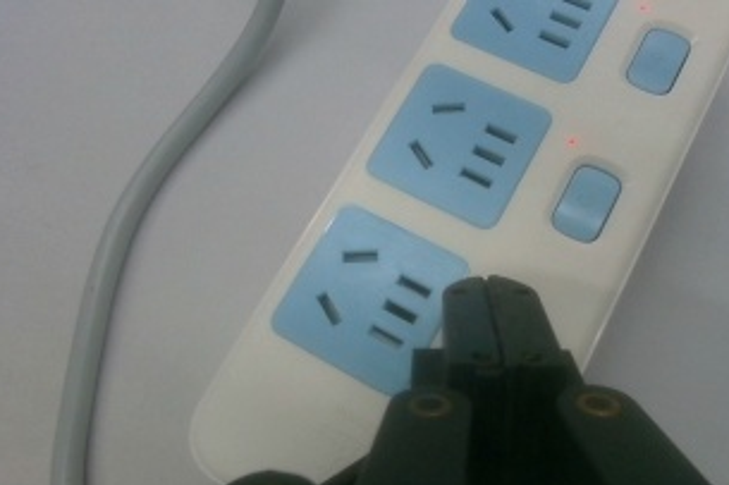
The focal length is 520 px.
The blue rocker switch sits 11.8 centimetres from the camera.
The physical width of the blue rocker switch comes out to 1.1 centimetres.
